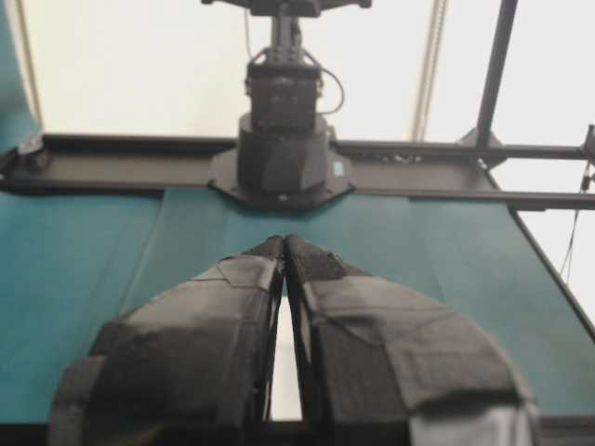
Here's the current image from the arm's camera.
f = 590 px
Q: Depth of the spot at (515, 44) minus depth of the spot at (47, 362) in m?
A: The spot at (515, 44) is 0.85 m farther back.
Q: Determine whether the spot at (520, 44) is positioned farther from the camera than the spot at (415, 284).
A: yep
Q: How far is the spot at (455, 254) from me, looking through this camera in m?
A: It's about 0.69 m away.
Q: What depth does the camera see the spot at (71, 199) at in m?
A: I'd estimate 0.79 m.
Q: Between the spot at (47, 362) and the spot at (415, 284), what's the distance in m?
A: I'd say 0.37 m.
